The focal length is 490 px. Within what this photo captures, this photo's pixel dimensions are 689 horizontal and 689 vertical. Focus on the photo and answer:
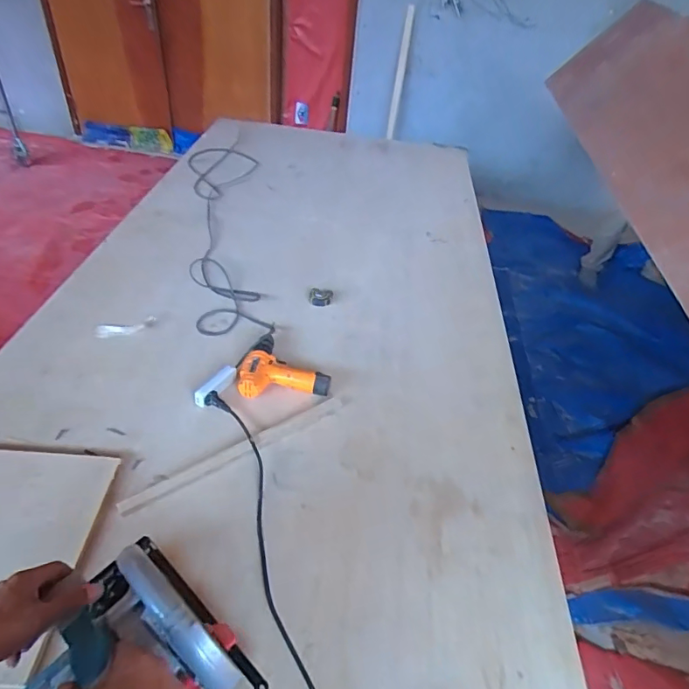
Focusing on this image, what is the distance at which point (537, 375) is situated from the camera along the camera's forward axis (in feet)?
8.083

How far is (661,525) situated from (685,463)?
0.361 m

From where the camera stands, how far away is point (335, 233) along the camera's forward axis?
1625 millimetres

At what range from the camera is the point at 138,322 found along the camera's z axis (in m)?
1.215

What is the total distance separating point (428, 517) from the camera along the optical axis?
92.4 cm

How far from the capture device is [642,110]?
1.576 meters

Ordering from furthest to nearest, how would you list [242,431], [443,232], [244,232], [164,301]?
[443,232], [244,232], [164,301], [242,431]

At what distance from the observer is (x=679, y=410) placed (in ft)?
6.943

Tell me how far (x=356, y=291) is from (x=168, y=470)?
2.374 feet

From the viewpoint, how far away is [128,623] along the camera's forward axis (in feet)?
1.903

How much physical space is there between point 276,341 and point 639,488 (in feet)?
5.236

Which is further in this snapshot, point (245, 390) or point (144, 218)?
point (144, 218)

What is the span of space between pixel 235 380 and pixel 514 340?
190.8cm

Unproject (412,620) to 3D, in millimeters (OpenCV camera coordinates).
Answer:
(110, 447, 797)

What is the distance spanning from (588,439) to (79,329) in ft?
6.437

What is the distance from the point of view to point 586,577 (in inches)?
65.30

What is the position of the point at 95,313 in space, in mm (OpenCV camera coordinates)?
(-615, -77, 1214)

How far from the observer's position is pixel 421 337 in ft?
4.585

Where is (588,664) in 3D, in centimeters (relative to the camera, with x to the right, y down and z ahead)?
(71.8, 94.2, 144.8)

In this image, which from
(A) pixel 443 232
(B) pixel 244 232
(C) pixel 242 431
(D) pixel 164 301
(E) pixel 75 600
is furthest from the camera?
(A) pixel 443 232

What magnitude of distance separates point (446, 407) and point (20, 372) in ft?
3.148

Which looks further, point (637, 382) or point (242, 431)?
point (637, 382)

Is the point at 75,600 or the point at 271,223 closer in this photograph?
the point at 75,600
